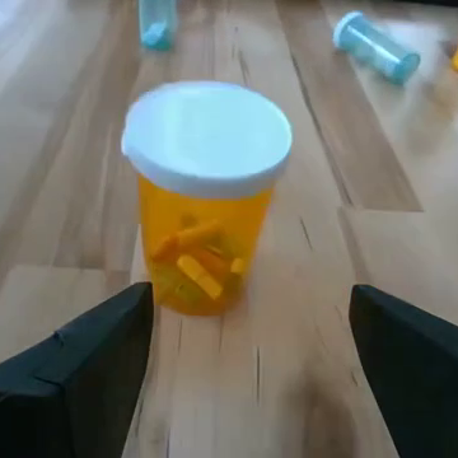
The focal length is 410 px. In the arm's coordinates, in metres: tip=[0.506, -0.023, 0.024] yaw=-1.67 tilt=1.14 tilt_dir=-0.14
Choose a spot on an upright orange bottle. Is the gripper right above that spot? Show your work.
Upright orange bottle: at (201, 191)
Where the gripper would land: (244, 369)
Error right in the image ≈ -0.017 m
Error up in the image ≈ 0.013 m
Image right, in the arm's axes = (cos(yaw), sin(yaw)) = (cos(-1.67), sin(-1.67)) = (-0.099, -0.995)
Image up, in the arm's axes = (-sin(yaw), cos(yaw)) = (0.995, -0.099)
Move = error right × image right + error up × image up = -0.017 × (-0.099, -0.995) + 0.013 × (0.995, -0.099) = (0.015, 0.016) m
New position = tip + move = (0.506, -0.023) + (0.015, 0.016) = (0.521, -0.007) m
Length of the move = √(0.015² + 0.016²) = 0.022 m
Lined up (within 0.02 m)? 0.022 ≥ 0.02, so no
